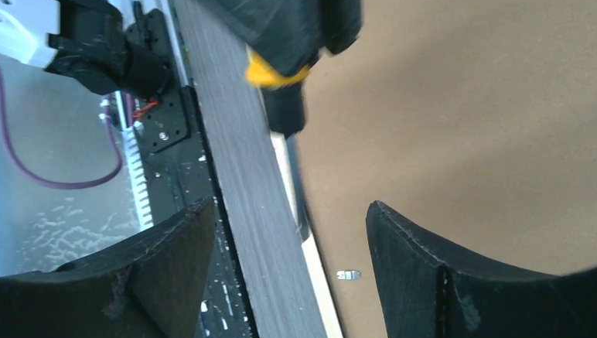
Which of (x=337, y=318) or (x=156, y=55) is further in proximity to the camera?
(x=156, y=55)

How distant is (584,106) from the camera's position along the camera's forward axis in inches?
10.32

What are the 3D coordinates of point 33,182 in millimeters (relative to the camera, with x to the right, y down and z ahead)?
(-442, 22, 549)

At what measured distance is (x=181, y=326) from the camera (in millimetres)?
106

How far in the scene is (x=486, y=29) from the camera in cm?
29.6

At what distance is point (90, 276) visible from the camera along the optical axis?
63 millimetres

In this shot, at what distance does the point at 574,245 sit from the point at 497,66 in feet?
0.516

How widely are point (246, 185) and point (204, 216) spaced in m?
0.261

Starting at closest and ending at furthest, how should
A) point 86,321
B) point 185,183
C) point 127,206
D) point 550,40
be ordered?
point 86,321 → point 550,40 → point 185,183 → point 127,206

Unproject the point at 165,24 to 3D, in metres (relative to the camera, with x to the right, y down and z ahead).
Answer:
(-0.186, -0.202, 0.463)

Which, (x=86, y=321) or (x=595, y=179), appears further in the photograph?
(x=595, y=179)

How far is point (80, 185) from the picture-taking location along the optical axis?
502mm

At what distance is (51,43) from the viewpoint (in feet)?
1.000

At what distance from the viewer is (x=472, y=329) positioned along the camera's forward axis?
0.062 metres

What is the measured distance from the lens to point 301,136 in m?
0.358

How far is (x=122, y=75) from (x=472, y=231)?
0.394 meters

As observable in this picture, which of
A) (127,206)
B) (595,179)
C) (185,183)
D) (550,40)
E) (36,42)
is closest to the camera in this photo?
(595,179)

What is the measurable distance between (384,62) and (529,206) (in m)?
0.180

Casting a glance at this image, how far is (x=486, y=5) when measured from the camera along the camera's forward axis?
0.297 metres

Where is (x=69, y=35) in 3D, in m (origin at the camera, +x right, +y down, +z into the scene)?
(-0.220, -0.128, 0.316)

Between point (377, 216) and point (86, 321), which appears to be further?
point (377, 216)

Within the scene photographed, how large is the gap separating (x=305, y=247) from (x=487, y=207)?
0.170 meters

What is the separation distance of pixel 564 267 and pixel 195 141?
393mm
